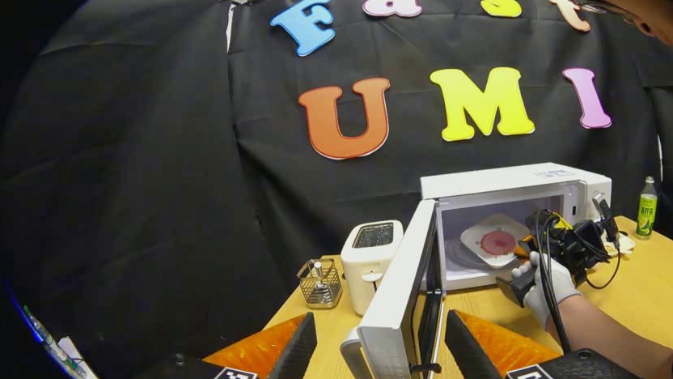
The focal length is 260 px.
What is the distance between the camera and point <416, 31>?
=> The range from the camera to point <416, 31> is 710 mm.
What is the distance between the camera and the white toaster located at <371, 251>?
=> The range from the camera to the white toaster located at <371, 251> is 431 mm.
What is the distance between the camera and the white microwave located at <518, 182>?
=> The range from the camera to the white microwave located at <518, 182> is 388 mm.
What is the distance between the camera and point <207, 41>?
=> The range from the camera to point <207, 41> is 737 mm.
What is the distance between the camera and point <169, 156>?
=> The range from the camera to point <169, 156> is 651 mm.
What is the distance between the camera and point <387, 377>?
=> The range from the camera to point <387, 377> is 139 mm.
